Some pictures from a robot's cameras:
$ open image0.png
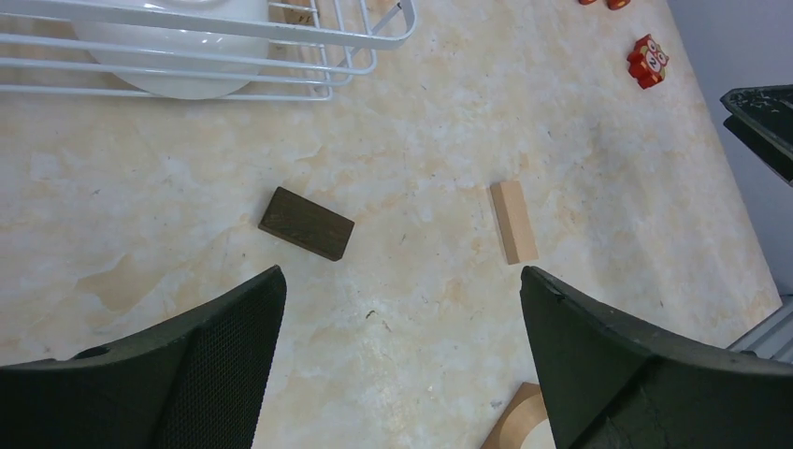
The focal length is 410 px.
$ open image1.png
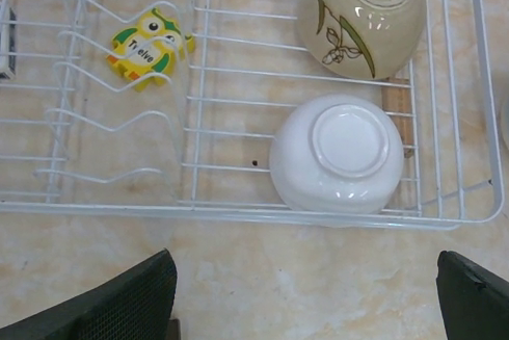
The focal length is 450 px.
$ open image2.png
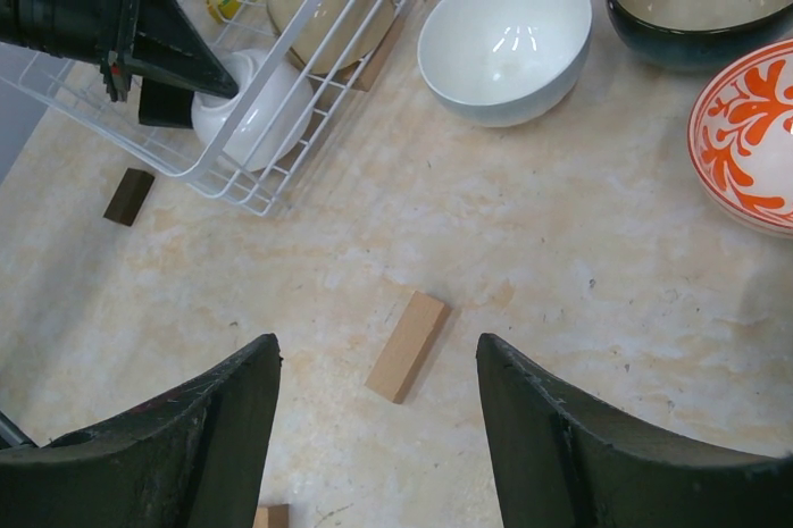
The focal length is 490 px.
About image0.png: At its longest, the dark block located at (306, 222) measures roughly 6.0 cm.
